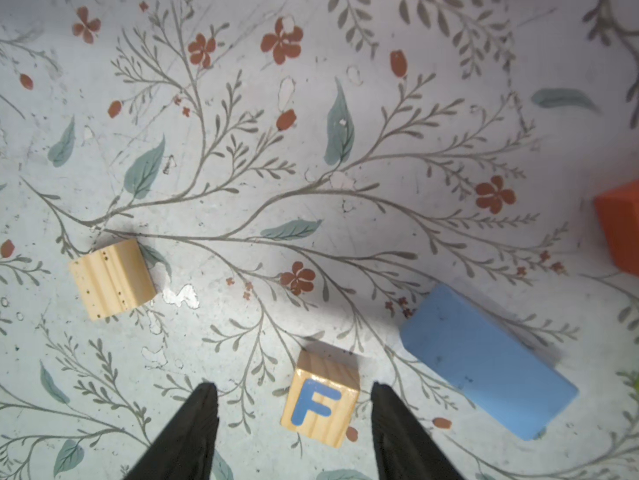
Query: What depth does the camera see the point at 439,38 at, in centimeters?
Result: It's 11.7 centimeters away.
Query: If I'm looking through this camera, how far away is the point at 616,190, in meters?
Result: 0.120 meters from the camera.
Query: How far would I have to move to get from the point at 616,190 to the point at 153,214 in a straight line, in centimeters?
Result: 19.5 centimeters or so.
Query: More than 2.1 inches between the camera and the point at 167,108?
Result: yes
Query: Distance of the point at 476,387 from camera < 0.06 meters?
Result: no
